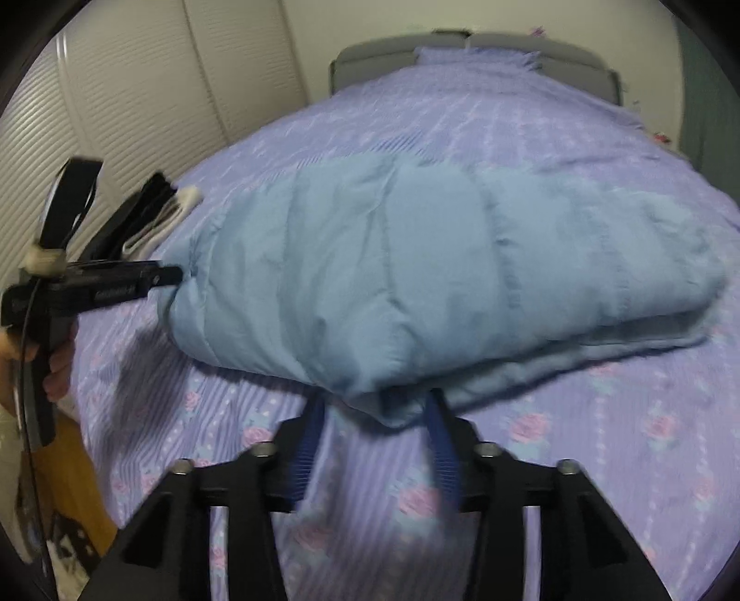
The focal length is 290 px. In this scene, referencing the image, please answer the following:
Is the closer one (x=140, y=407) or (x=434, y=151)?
(x=140, y=407)

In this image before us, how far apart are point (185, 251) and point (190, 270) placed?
0.094 feet

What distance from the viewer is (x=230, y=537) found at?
0.140 ft

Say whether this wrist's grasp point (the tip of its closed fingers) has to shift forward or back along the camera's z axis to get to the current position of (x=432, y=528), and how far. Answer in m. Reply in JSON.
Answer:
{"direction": "back", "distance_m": 0.020}

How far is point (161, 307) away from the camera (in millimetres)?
207

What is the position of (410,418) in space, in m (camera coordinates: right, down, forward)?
(0.021, 0.051, 0.140)

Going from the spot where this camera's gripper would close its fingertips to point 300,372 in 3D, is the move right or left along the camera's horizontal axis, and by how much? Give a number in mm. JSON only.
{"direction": "left", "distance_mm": 39}

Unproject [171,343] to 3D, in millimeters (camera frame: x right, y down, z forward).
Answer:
(-193, 24, 229)

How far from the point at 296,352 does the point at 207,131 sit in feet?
5.729

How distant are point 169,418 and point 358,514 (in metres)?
0.165

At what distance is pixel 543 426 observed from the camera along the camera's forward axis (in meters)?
0.125

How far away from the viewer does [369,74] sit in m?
1.263

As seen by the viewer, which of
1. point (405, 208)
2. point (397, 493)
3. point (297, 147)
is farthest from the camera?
point (297, 147)

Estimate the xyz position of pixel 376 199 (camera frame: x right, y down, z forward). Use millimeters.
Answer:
(4, -70, 158)

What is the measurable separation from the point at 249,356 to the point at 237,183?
0.417m

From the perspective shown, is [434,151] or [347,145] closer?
[434,151]

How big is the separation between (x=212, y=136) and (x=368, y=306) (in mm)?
1775

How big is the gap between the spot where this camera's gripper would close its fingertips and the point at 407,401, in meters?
0.020

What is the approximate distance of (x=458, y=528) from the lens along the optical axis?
0.348 feet

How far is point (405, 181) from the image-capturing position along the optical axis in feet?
0.527

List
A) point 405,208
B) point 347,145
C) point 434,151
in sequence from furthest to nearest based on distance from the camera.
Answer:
point 347,145
point 434,151
point 405,208

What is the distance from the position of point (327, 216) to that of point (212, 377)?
5.71 inches

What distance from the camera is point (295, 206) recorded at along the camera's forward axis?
0.176 m

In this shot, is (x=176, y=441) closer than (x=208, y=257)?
Yes

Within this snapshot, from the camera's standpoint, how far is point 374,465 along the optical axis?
0.135 m

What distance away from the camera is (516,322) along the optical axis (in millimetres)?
125

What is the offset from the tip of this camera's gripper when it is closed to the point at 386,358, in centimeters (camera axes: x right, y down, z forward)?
(0.6, -2.0, -0.8)
